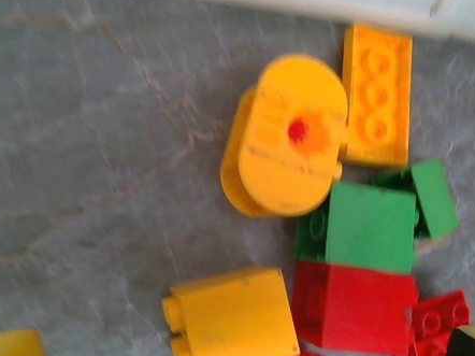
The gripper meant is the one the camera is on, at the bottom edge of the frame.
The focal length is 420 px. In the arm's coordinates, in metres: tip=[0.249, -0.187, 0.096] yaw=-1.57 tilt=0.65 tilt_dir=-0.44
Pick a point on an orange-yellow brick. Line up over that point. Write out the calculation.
Orange-yellow brick: at (230, 321)
Spot straight below the gripper: (194, 314)
Offset right in the image ≈ 0.013 m
Offset up in the image ≈ -0.002 m
Image right, in the arm's axes = (cos(yaw), sin(yaw)) = (cos(-1.57), sin(-1.57)) = (0.001, -1.000)
Image up, in the arm's axes = (-sin(yaw), cos(yaw)) = (1.000, 0.001)
Move = offset right * image right + offset up * image up = 0.013 * (0.001, -1.000) + (-0.002) * (1.000, 0.001) = (-0.002, -0.013) m
New position = tip + move = (0.249, -0.187) + (-0.002, -0.013) = (0.247, -0.200) m
Length of the move = sqrt((-0.002)^2 + (-0.013)^2) = 0.013 m
Already lined up (within 0.02 m)? 0.013 < 0.02, so yes
